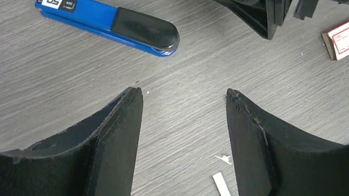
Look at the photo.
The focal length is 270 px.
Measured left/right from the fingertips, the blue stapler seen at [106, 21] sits 74 mm left.
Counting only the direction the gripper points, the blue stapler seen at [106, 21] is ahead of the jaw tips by 111 mm.
